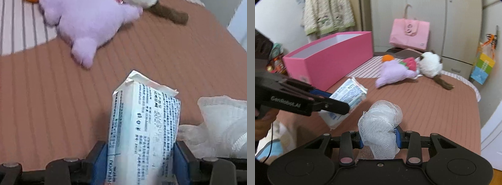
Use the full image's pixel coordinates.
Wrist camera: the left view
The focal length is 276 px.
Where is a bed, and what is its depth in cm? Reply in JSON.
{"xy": [153, 55], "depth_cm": 31.8}
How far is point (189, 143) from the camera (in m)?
0.196
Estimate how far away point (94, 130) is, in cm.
21.6
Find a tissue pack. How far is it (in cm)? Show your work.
Pixel: (142, 147)
Endpoints: (106, 146), (174, 146)
Apparent size = 174 - 106 = 68 px
Physical size ≈ 3.8 cm
Distance = focal length × physical size / apparent size = 276 × 3.8 / 68 = 15.4 cm
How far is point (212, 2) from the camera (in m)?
0.810
